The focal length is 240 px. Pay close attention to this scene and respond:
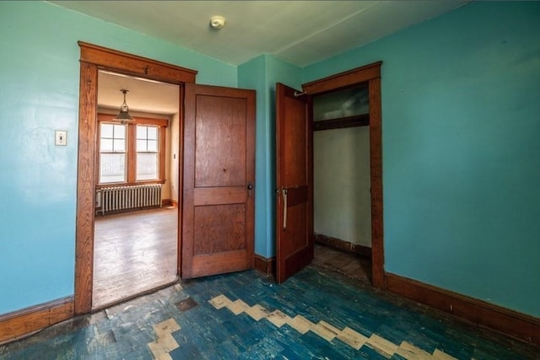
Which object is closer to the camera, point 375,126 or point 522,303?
point 522,303

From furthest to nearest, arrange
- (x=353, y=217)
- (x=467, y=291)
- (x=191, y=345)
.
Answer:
(x=353, y=217), (x=467, y=291), (x=191, y=345)

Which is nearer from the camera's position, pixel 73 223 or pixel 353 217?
pixel 73 223

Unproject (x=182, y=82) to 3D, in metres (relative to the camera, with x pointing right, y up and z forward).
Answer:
(-0.95, 1.07, 2.60)

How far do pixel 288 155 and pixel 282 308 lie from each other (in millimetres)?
1526

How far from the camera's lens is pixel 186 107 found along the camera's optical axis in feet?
8.41

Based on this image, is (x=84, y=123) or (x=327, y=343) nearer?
(x=327, y=343)

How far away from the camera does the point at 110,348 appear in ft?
5.36

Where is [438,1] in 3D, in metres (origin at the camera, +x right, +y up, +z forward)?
(1.32, 1.41, 1.87)

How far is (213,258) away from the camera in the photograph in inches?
107

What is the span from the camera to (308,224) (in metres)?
3.04

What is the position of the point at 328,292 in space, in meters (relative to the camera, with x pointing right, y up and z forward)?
(0.59, -1.13, 2.39)

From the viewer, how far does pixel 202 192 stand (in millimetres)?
2662

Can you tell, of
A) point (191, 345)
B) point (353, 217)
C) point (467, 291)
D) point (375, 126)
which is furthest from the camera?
point (353, 217)

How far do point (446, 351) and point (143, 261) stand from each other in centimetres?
320

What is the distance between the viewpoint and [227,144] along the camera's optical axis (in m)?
2.77

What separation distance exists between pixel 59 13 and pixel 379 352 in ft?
11.5

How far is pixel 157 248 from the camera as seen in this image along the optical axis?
3.61m

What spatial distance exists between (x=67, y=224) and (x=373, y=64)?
3.18 meters

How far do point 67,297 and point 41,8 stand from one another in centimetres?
229

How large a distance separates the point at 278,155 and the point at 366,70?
1.29 m

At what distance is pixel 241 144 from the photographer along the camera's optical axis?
9.30ft

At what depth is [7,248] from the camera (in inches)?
68.4
